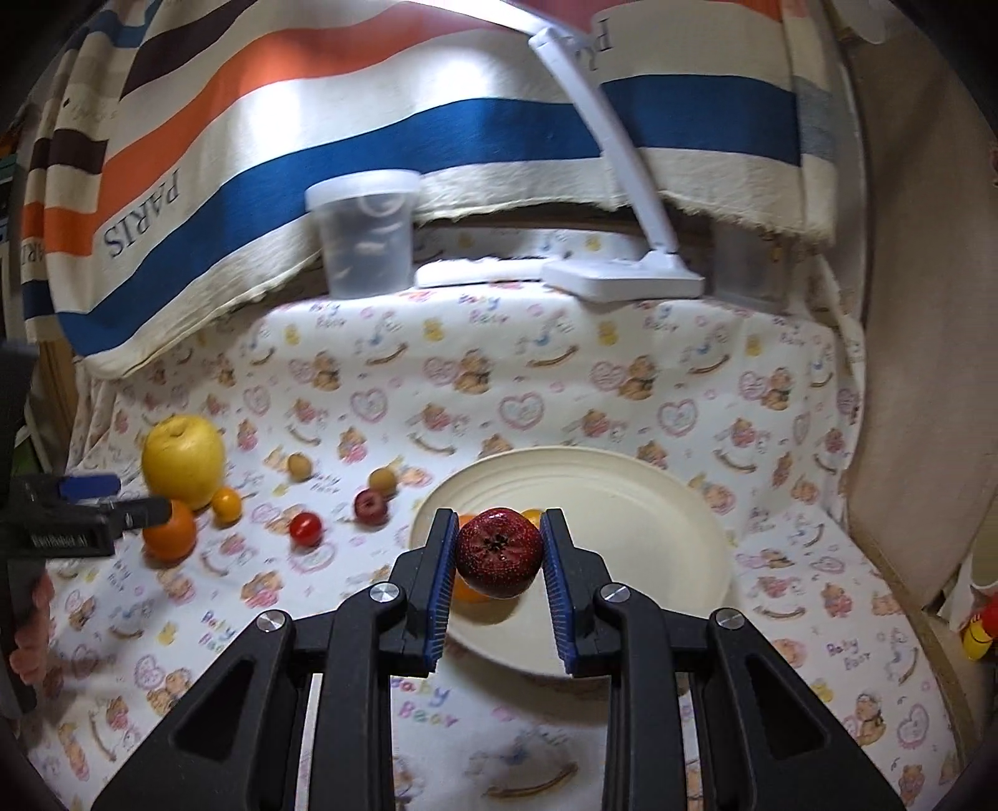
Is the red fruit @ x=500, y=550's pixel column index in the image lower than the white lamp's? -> yes
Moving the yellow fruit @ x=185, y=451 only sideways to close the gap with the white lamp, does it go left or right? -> right
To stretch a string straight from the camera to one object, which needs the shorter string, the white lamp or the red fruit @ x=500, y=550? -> the red fruit
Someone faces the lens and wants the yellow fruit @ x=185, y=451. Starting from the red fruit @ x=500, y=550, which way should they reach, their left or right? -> right
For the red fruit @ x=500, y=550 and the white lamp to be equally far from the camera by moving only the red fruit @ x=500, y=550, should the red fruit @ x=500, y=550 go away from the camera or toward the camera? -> away from the camera
